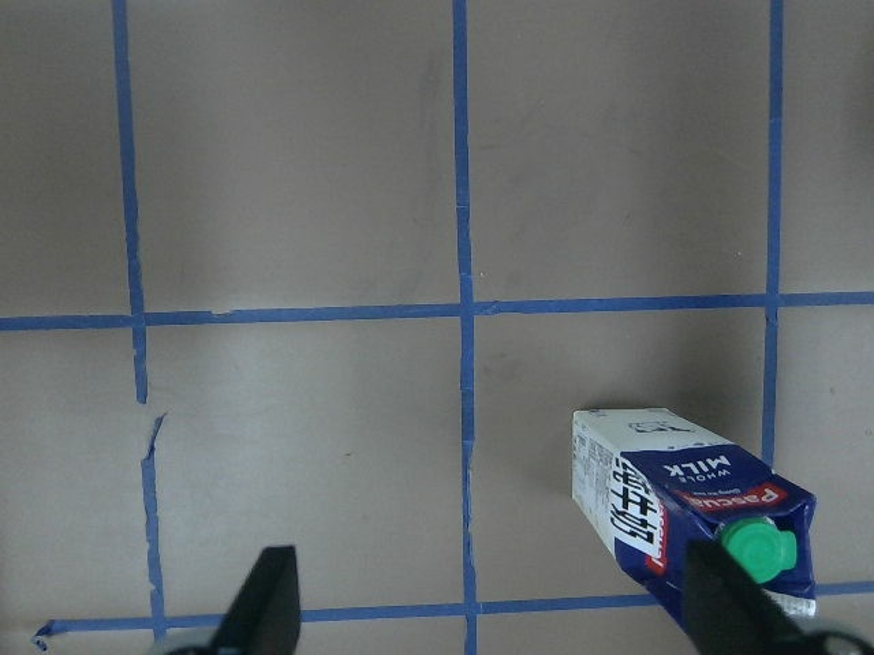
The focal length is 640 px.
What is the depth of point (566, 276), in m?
0.482
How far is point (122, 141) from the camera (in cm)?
45.7
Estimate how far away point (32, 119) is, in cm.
45.3
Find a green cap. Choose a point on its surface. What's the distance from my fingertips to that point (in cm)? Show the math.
Where the fingertips would meet: at (486, 556), depth ~ 16.0 cm
Green cap: at (762, 549), depth ~ 30.5 cm
Forward = object depth - fingertip depth = 30.5 - 16.0 = 14.5 cm
Right of the fingertips ~ 14.4 cm
Down from the fingertips ~ 4.9 cm
Straight-line distance = sqrt(forward**2 + right**2 + down**2) = sqrt(14.5**2 + 14.4**2 + 4.9**2) = 21.0 cm
